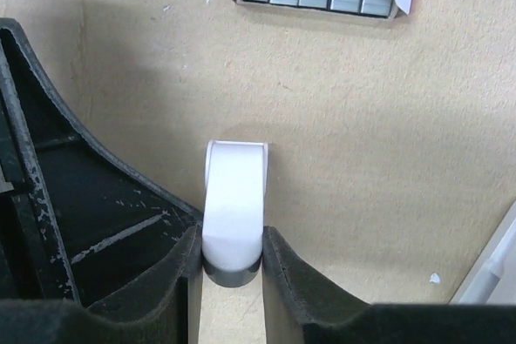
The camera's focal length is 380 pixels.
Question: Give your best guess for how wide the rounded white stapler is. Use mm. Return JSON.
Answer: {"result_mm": 22}

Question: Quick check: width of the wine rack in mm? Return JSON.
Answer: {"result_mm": null}

